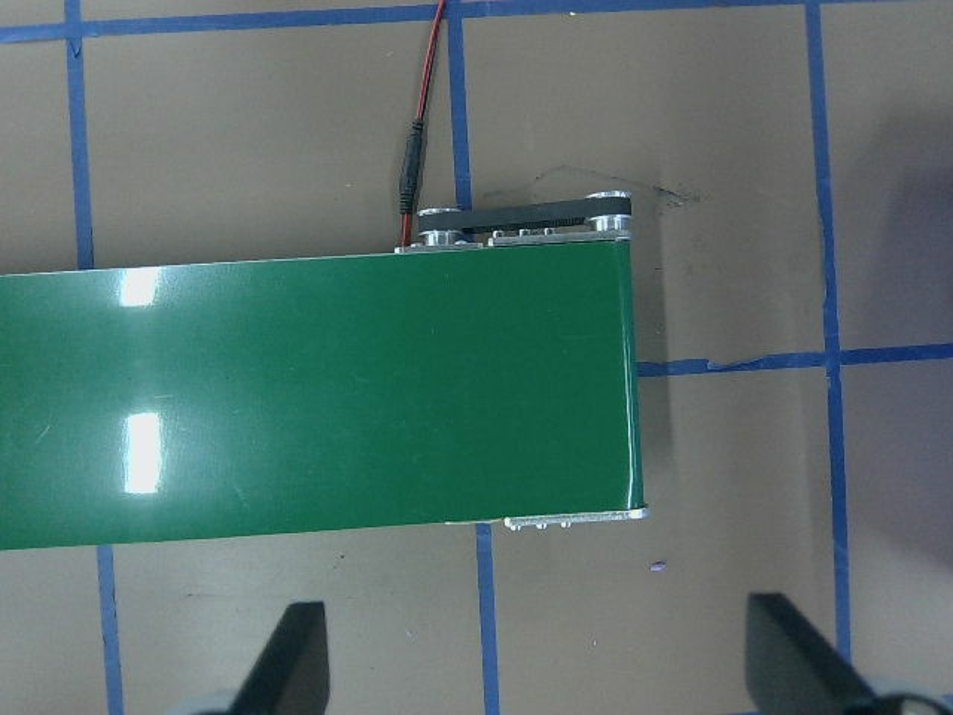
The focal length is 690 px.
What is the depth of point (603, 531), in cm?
45.8
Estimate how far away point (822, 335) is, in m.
0.461
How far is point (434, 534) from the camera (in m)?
0.453
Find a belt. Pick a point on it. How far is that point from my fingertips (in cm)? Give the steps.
Where the fingertips would meet: at (531, 612), depth: about 16.0 cm
Belt: at (300, 386), depth: about 38.0 cm
Forward = object depth - fingertip depth = 38.0 - 16.0 = 22.0 cm
Right of the fingertips: about -11.3 cm
Down from the fingertips: about -4.2 cm
Straight-line distance = sqrt(forward^2 + right^2 + down^2) = sqrt(22.0^2 + (-11.3)^2 + (-4.2)^2) = 25.1 cm
